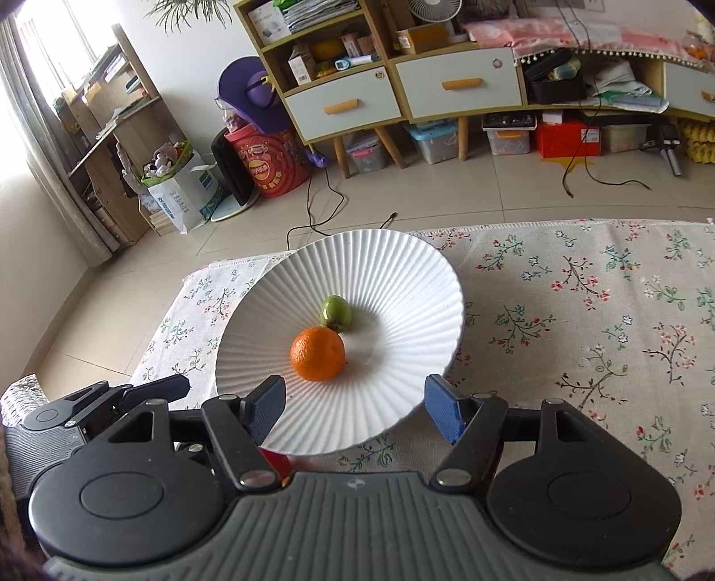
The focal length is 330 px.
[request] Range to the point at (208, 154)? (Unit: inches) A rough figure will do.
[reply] approximately 53in
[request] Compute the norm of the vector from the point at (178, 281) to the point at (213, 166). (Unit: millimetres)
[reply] approximately 537mm
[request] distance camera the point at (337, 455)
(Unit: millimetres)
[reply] approximately 216mm
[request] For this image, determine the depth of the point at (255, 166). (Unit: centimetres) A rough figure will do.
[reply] approximately 121cm
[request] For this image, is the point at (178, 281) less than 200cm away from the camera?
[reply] yes
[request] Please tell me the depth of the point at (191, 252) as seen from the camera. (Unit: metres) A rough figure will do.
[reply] approximately 1.31m
